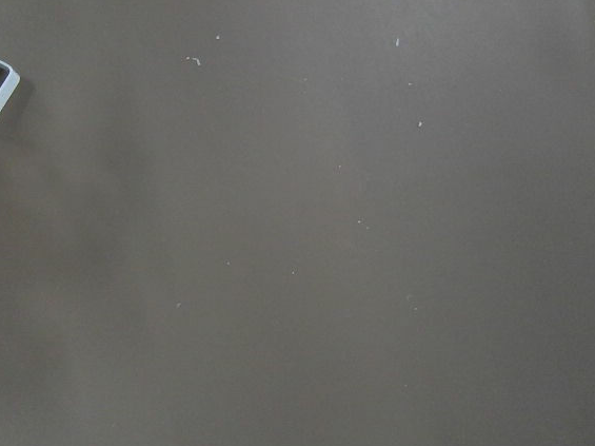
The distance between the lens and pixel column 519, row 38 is 425 millimeters.
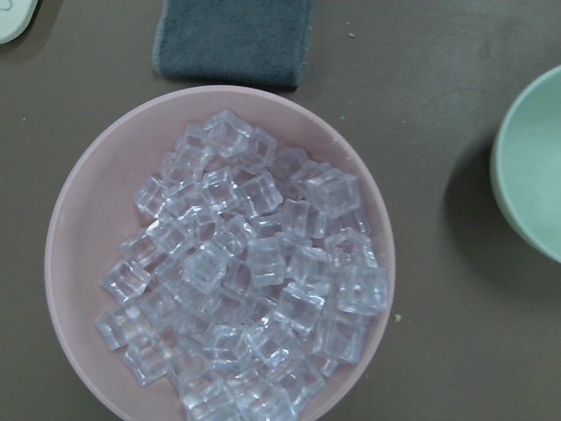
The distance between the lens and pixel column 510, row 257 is 295 millimeters.
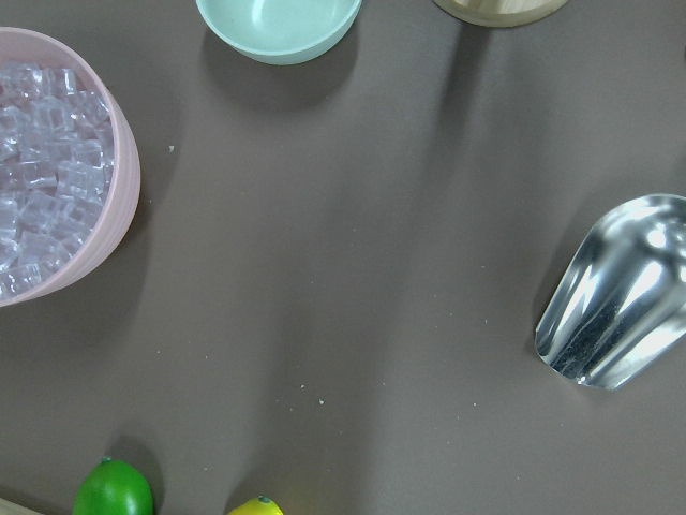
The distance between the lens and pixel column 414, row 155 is 403 millimeters.
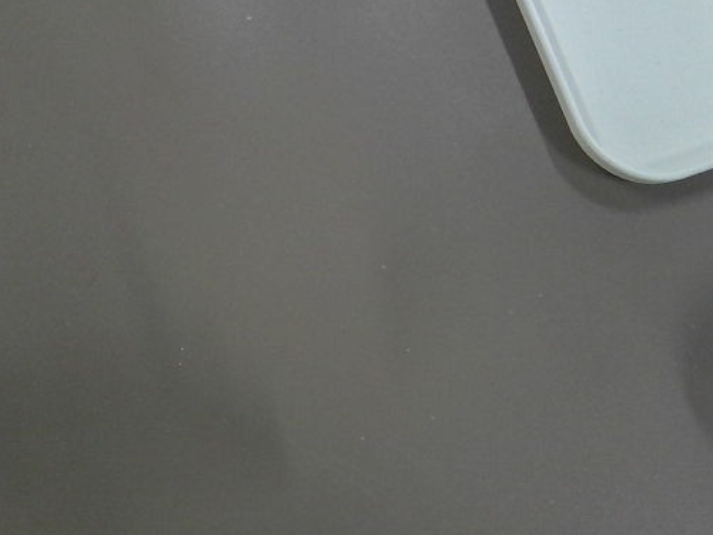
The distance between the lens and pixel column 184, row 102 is 249 millimeters.
